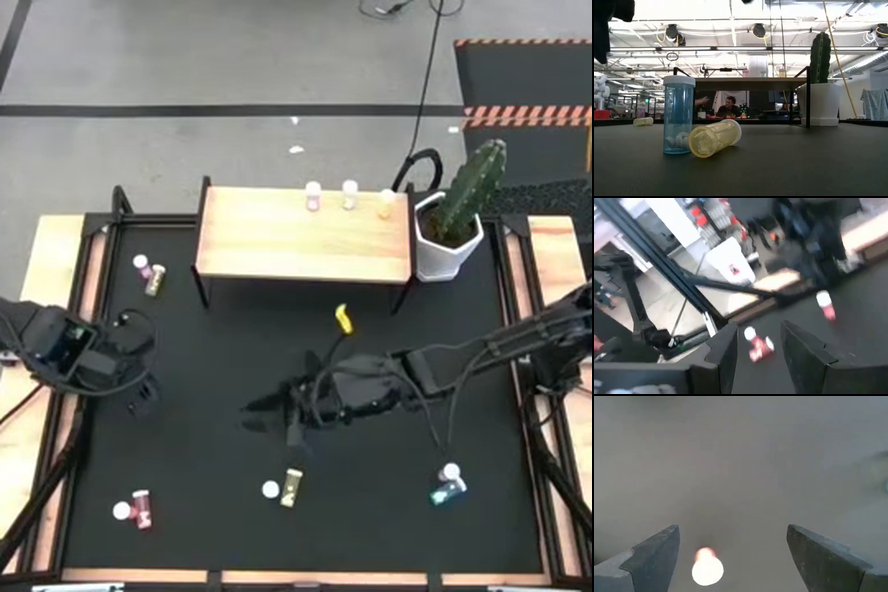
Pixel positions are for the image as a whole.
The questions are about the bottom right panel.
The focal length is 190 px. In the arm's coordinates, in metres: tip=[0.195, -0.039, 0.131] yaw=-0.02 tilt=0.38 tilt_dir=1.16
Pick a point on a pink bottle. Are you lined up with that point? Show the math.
Pink bottle: at (707, 566)
Where the gripper would land: (707, 515)
Offset right in the image ≈ -0.008 m
Offset up in the image ≈ -0.046 m
Image right, in the arm's axes = (cos(yaw), sin(yaw)) = (cos(-0.02), sin(-0.02)) = (1.000, -0.020)
Image up, in the arm's axes = (-sin(yaw), cos(yaw)) = (0.020, 1.000)
Move = offset right * image right + offset up * image up = -0.008 * (1.000, -0.020) + (-0.046) * (0.020, 1.000) = (-0.009, -0.046) m
New position = tip + move = (0.195, -0.039) + (-0.009, -0.046) = (0.186, -0.085) m
Distance to move = sqrt((-0.009)^2 + (-0.046)^2) = 0.047 m
Lined up (within 0.02 m)? 0.047 >= 0.02, so no
